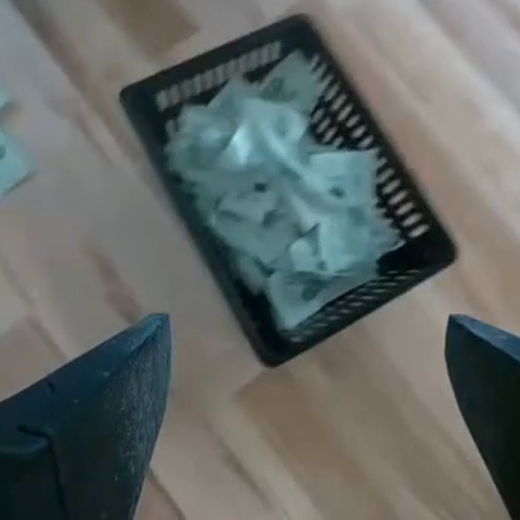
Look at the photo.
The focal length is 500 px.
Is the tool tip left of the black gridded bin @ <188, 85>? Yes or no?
No.

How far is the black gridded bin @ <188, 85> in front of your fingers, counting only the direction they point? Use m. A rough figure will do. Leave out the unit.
0.17

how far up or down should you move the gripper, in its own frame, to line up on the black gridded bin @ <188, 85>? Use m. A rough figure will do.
0.04 up

